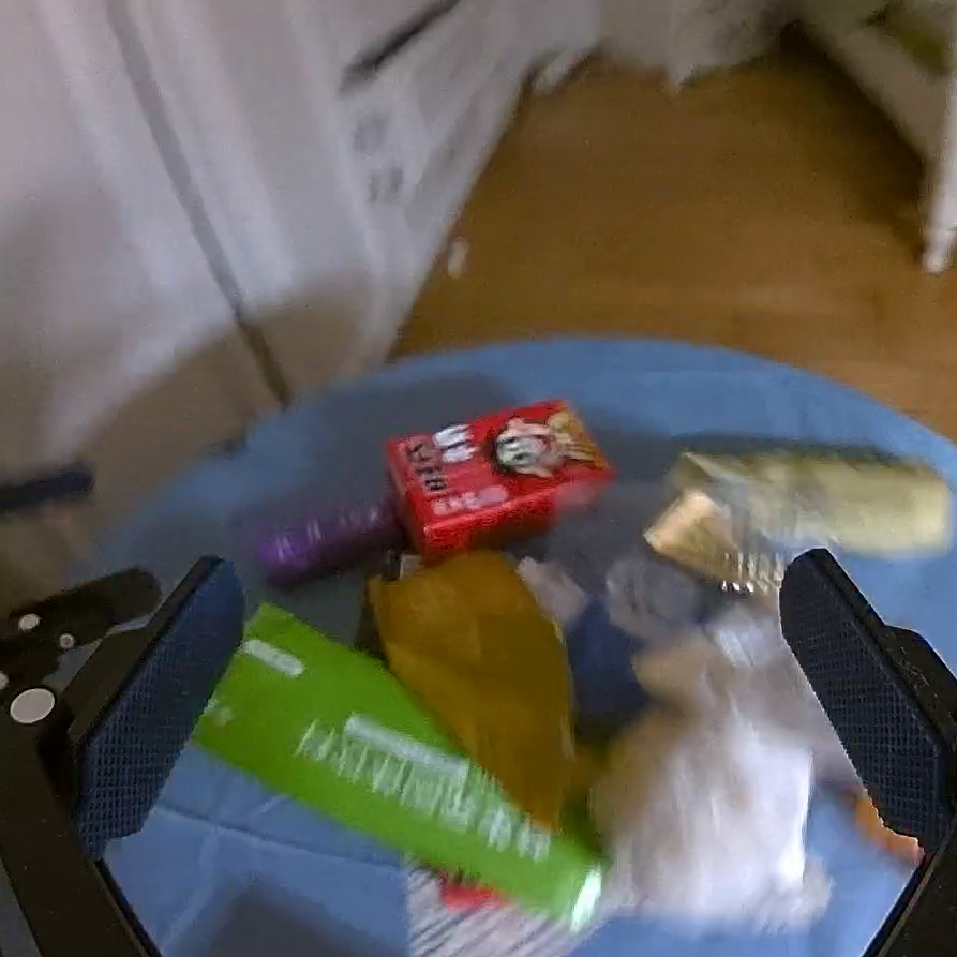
For the light blue cloth seen at (275, 910), the stationary target, which direction must the red carton seen at (490, 480) be moved horizontally in the image?
=> left
Determine if the red carton seen at (490, 480) sits right or left of the green carton seen at (312, 717) in the picture.
=> right
Up or down: where is the red carton seen at (490, 480) in the image relative to the light blue cloth seen at (275, 910)?
=> up
For reaching the red carton seen at (490, 480), does the green carton seen at (312, 717) go up or down in the picture?
=> up
